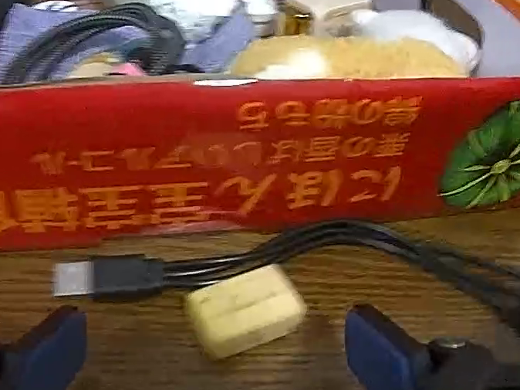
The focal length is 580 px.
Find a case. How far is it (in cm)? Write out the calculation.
Pixel: (245, 310)
Edge pixels: (193, 331), (298, 293)
Apparent size = sqrt((298 - 193)^2 + (331 - 293)^2) = 112 px
Real size: about 3.4 cm
Depth = focal length * real size / apparent size = 580 * 3.4 / 112 = 17.6 cm
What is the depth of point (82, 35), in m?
0.28
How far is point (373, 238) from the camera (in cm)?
20.7
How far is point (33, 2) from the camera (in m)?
0.35
